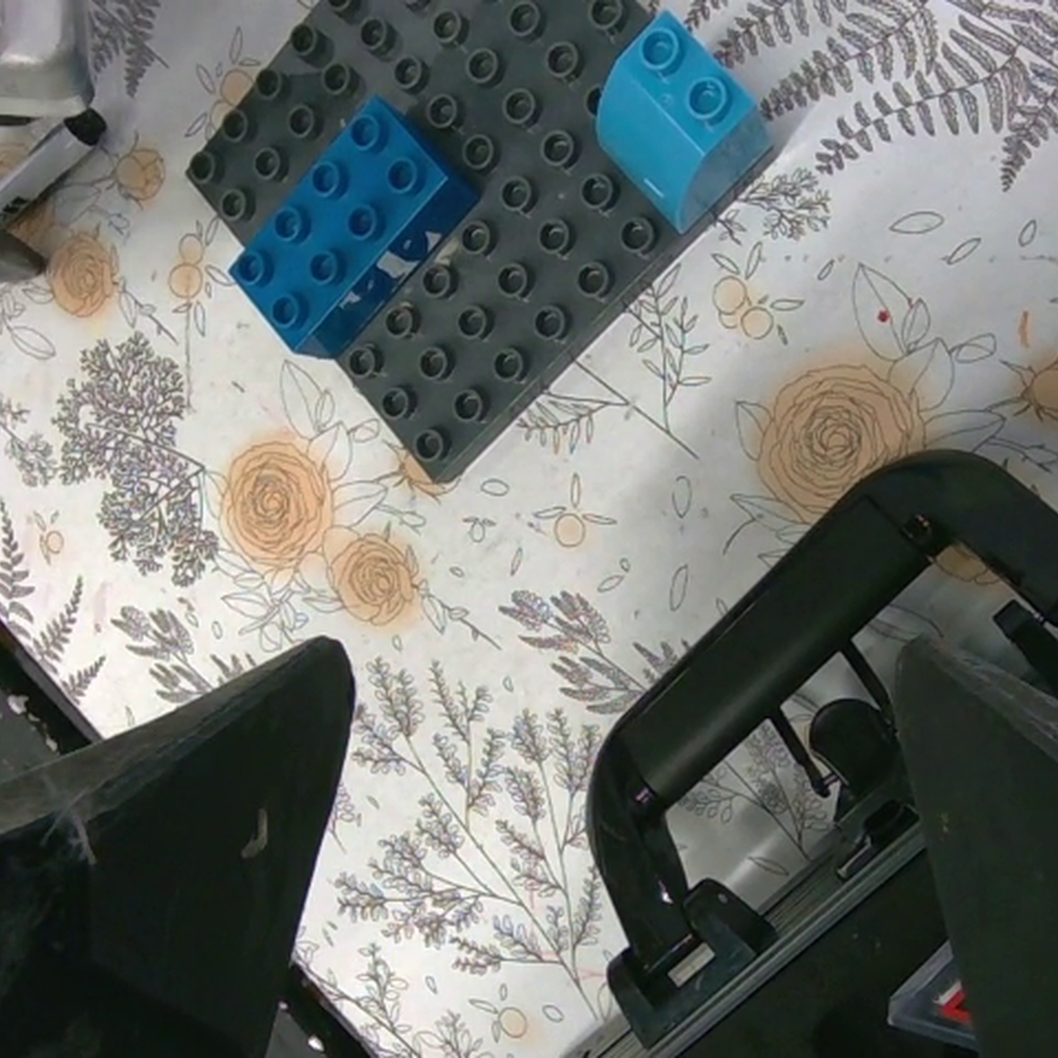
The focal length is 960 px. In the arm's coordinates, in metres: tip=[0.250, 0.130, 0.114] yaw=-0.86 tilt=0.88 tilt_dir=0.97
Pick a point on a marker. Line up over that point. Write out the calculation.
Marker: at (56, 155)
Going straight down, the gripper lands at: (736, 599)
Gap right in the picture ~ -0.225 m
Gap up in the picture ~ 0.138 m
Picture right, in the arm's axes = (cos(yaw), sin(yaw)) = (cos(-0.86), sin(-0.86)) = (0.652, -0.758)
Picture up, in the arm's axes = (-sin(yaw), cos(yaw)) = (0.758, 0.652)
Move = gap right * picture right + gap up * picture up = -0.225 * (0.652, -0.758) + 0.138 * (0.758, 0.652) = (-0.042, 0.261) m
Target = tip + move = (0.250, 0.130) + (-0.042, 0.261) = (0.208, 0.391) m
Distance to move = sqrt((-0.042)**2 + 0.261**2) = 0.264 m
Lined up before moving (within 0.02 m)? 0.264 >= 0.02, so no
